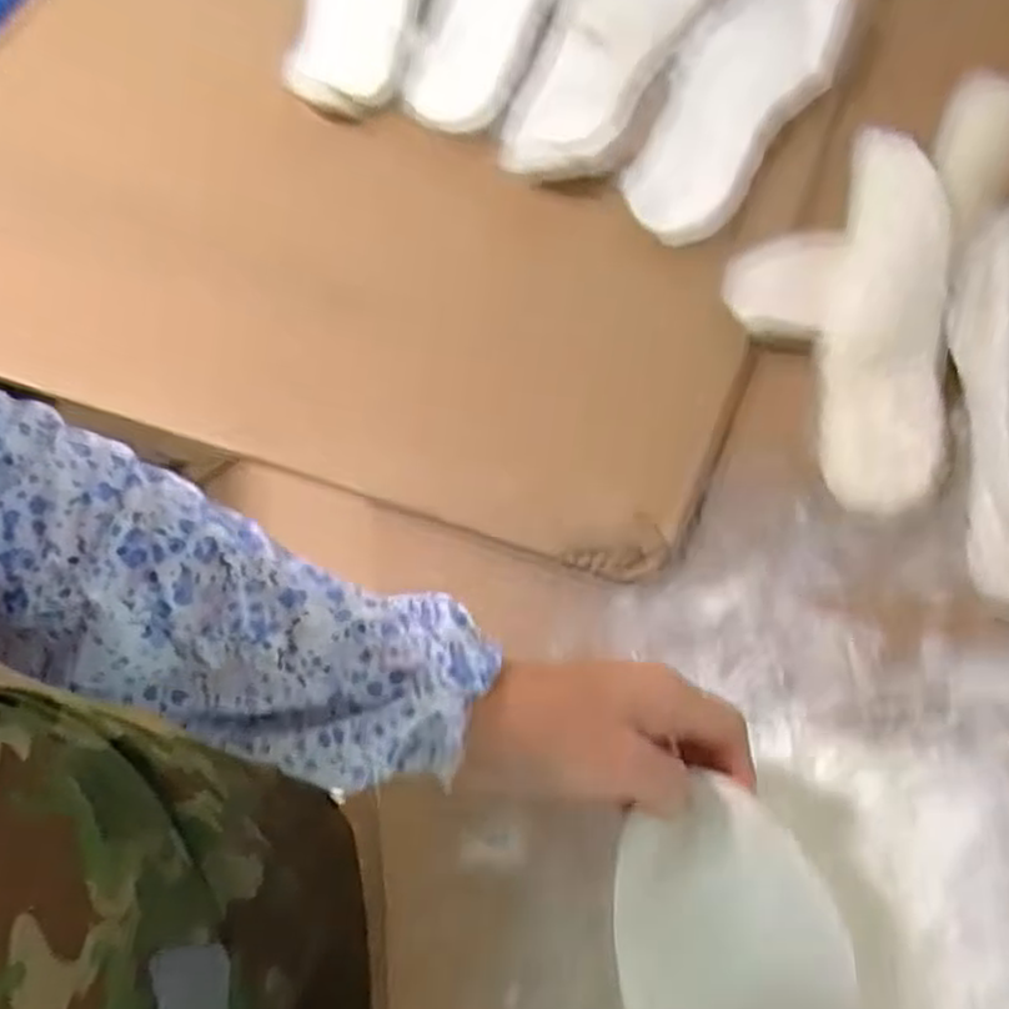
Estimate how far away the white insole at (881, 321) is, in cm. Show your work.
Opposite edges: (883, 130), (878, 516)
Actual size ≈ 22.9 cm
Size in the image = √((883 - 878)² + (516 - 130)²) = 386 px
Focal length ≈ 900 px
Depth = focal length · actual size / size in the image = 900 · 22.9 / 386 = 53.4 cm
